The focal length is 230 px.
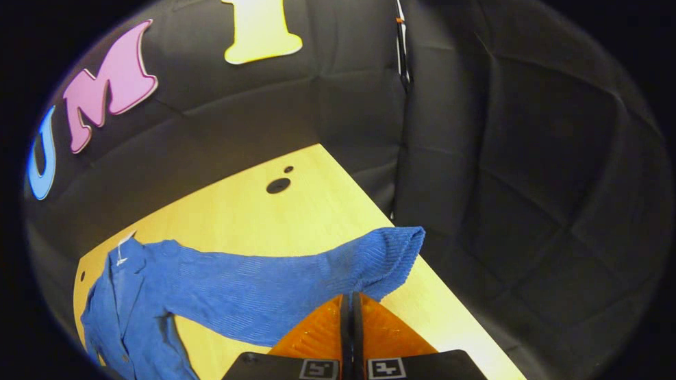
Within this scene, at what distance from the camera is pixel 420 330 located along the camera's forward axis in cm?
15.6

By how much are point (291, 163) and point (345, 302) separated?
44.9cm

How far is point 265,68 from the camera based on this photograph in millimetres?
401

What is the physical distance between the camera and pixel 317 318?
10.2cm

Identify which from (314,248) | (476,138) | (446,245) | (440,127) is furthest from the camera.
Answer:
(446,245)

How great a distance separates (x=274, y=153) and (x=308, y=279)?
414 millimetres

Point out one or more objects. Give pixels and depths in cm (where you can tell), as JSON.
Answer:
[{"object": "table", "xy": [261, 214], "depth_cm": 37.6}, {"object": "cuff", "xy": [400, 248]}]

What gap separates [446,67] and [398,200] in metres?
0.56

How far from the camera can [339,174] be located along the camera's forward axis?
442 millimetres

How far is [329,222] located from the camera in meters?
0.33

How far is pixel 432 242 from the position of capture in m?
0.77

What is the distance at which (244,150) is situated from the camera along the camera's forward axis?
51.5cm

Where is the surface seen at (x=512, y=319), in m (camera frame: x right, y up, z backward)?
(0.665, -0.529, -0.480)

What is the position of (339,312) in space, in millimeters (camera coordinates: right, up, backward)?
(0, -81, -109)

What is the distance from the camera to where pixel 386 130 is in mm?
633

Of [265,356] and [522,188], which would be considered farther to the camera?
[522,188]

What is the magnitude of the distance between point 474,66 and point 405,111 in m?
0.28

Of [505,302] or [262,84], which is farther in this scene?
[505,302]
